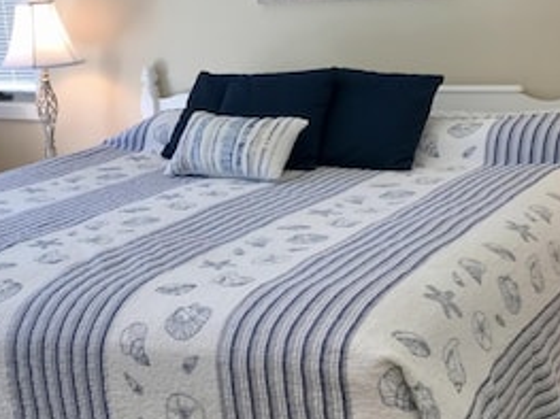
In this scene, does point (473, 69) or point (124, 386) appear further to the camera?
point (473, 69)

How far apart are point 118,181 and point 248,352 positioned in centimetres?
159

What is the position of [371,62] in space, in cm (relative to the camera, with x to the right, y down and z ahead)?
(32, -51, 387)

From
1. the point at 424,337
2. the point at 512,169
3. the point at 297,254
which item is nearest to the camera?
the point at 424,337

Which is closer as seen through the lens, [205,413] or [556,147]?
[205,413]

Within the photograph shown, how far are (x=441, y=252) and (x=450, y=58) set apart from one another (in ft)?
4.91

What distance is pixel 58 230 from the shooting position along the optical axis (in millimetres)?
2800

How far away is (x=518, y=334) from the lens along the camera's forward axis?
236cm

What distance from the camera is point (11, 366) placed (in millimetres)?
2207

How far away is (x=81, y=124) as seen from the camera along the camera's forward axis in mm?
4532

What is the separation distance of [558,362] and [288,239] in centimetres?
69

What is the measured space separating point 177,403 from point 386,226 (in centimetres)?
83

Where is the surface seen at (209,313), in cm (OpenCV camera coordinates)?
(-13, 20, 209)

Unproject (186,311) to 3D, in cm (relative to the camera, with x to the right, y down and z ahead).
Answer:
(-18, 20, 212)

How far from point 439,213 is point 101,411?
41.4 inches

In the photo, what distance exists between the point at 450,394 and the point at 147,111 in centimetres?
253

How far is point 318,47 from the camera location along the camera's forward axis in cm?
395

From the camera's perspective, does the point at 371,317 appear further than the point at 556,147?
No

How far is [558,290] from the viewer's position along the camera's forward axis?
2666mm

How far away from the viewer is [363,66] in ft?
12.8

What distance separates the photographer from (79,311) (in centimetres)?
220

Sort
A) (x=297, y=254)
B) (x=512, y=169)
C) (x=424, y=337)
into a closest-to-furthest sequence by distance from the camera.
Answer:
1. (x=424, y=337)
2. (x=297, y=254)
3. (x=512, y=169)

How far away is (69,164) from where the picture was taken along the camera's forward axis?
375cm
